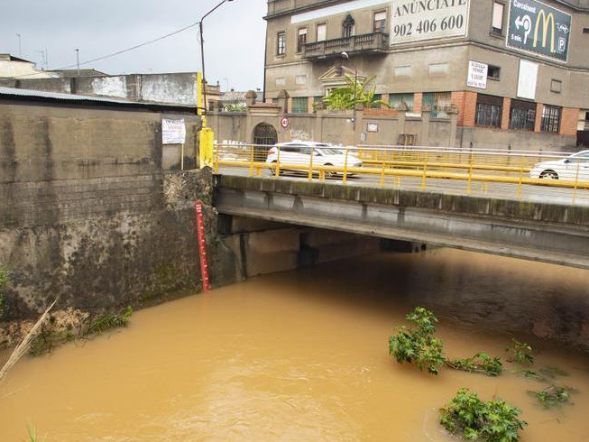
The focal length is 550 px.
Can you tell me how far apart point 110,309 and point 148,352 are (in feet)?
7.75

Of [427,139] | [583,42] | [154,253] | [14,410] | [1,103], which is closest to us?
[14,410]

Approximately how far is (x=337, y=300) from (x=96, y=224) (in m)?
6.97

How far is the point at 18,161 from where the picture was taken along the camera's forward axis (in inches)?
493

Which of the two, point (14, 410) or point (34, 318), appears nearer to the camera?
point (14, 410)

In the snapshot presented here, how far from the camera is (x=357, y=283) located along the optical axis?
18.3 meters

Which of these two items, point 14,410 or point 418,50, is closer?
point 14,410

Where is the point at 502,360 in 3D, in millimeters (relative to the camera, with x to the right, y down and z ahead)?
(4616, 3088, 11858)

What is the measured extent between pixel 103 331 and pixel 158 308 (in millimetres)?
1915

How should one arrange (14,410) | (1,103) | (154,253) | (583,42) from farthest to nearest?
(583,42), (154,253), (1,103), (14,410)

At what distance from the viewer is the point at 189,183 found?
1612 cm

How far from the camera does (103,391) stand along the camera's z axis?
10.4m

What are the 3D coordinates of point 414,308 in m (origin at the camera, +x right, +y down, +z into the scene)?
(3.44, 2.50, 15.51)

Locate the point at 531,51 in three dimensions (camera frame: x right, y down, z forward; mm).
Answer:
(14823, -10509, 34329)

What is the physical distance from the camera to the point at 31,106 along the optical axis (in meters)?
12.6

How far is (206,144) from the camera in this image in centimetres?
1648

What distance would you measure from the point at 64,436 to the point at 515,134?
104 ft

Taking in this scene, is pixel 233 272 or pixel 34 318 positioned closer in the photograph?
pixel 34 318

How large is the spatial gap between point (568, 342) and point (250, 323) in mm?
7888

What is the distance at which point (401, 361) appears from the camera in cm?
1132

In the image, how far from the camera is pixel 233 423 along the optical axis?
929 centimetres

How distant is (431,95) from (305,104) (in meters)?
10.7

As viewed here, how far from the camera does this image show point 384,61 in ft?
116
